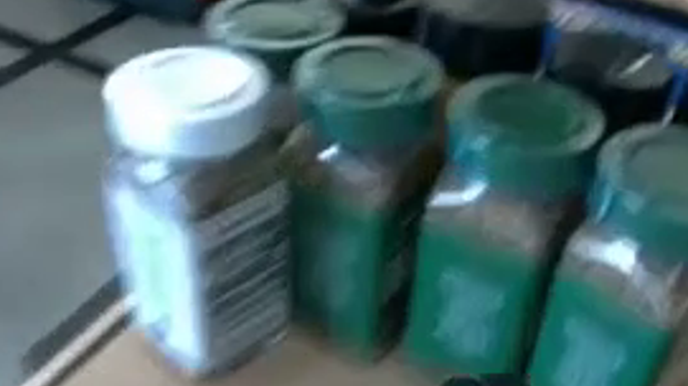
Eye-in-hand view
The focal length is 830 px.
Prompt: Tell me if the round white lid near (189, 95) is wider than 31mm. (yes/no)
Response: yes

Prompt: How far away does the white-lidded jar near (194, 171) sit from the point where this was shot? I need it in millimetres. Just the number.
Response: 233

